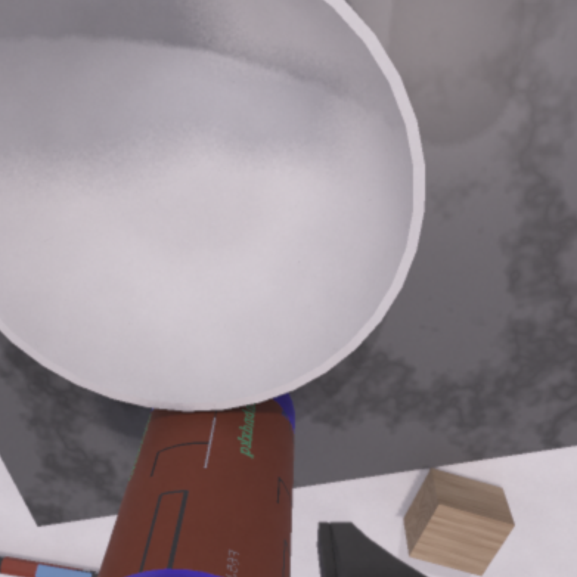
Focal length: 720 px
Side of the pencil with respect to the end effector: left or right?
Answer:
Left.
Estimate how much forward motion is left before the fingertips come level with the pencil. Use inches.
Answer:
7.2 in.
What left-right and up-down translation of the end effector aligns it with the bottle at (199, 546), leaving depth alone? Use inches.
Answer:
Right by 0.3 in, down by 2.2 in.
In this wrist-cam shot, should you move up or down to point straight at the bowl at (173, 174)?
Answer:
Up.
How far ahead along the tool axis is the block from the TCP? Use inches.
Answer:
5.8 in.
